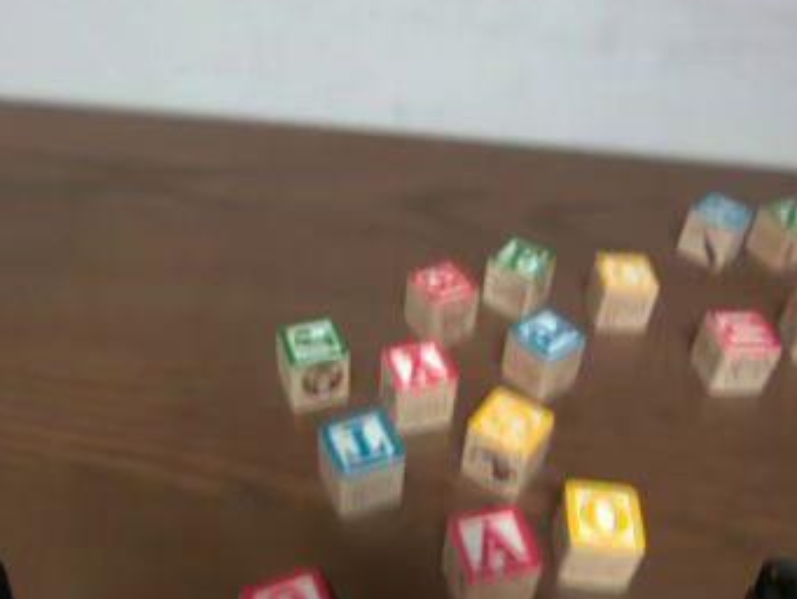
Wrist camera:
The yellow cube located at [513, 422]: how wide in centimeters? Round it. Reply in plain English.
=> From the image, the width of the yellow cube located at [513, 422] is estimated at 4 cm.
